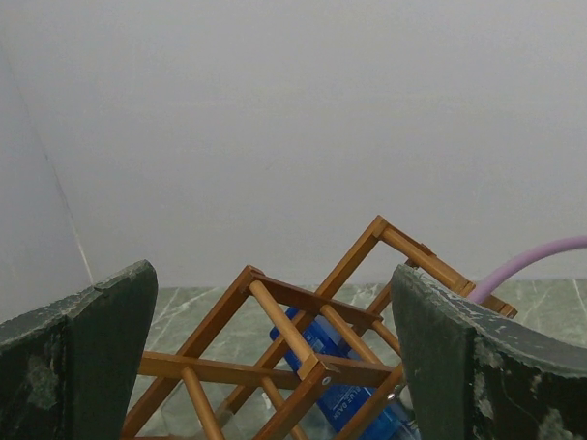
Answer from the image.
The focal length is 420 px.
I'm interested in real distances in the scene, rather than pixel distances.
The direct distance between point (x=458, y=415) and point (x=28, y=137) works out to 62.3 cm.
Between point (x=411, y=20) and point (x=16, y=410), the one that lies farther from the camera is point (x=411, y=20).
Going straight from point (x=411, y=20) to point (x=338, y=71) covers 10.2 cm.
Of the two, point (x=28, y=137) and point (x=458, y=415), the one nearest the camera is point (x=458, y=415).
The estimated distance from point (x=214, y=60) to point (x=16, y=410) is 51.4 cm.
